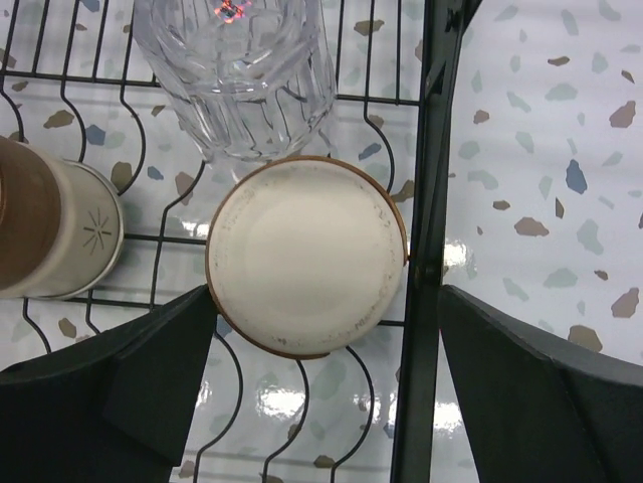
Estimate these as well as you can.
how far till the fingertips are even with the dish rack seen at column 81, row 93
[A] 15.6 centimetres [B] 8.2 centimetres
A
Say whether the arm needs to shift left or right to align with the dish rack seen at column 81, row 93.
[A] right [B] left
B
